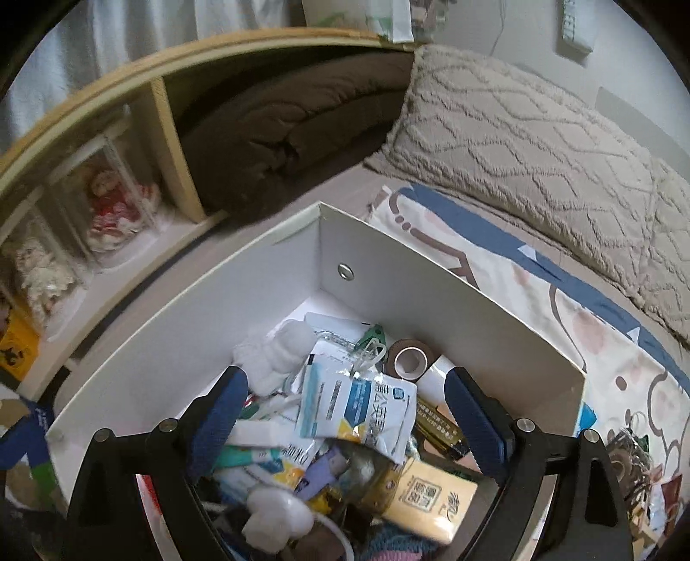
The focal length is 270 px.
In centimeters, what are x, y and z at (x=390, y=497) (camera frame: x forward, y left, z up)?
(14.7, -3.0, -14.0)

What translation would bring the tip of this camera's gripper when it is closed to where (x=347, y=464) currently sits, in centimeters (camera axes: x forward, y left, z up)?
(4.2, 0.1, -8.7)

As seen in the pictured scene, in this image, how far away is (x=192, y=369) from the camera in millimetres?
195

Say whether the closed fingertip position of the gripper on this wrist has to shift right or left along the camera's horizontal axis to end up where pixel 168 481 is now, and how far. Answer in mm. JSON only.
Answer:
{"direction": "left", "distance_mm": 47}

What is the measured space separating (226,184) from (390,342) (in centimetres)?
30.5

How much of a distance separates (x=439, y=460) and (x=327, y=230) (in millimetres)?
219

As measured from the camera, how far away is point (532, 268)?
0.331 metres

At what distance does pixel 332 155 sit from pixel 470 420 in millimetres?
462

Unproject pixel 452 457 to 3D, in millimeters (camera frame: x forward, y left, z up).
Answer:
(173, -84, -126)

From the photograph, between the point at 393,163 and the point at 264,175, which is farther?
the point at 393,163

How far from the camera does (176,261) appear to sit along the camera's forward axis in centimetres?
36.3

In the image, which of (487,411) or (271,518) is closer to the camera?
(487,411)

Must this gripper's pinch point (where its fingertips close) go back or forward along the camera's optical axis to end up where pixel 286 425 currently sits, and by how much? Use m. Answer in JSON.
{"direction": "forward", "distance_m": 0.044}

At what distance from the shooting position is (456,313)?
0.193 meters

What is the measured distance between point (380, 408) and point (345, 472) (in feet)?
0.191

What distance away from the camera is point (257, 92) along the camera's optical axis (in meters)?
0.312

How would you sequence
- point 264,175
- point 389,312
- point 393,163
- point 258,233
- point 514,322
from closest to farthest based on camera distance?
point 514,322, point 389,312, point 264,175, point 258,233, point 393,163

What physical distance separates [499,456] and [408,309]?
0.567 feet

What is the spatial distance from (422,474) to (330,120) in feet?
1.545

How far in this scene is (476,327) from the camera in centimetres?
18.7

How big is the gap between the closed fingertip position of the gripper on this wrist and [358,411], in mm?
66

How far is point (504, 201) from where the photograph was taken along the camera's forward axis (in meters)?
0.421

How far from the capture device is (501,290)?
0.308 m

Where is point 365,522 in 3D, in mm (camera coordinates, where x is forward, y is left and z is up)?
(133, -12, -151)

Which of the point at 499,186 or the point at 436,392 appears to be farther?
the point at 499,186

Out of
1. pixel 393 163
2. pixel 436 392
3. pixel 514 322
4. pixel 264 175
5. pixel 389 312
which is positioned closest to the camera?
pixel 514 322

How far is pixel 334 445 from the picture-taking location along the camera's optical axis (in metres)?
0.181
